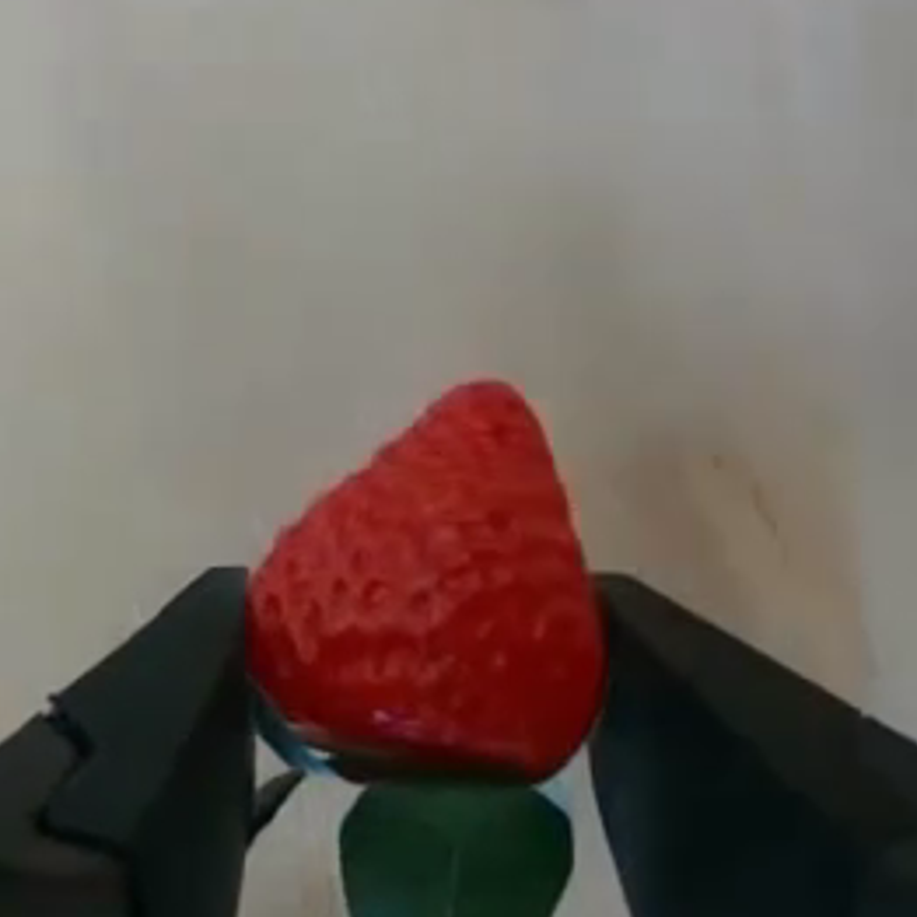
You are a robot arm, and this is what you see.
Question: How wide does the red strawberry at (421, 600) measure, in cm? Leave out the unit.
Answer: 2.7

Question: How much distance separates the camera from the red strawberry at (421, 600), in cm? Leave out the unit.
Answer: 8.6

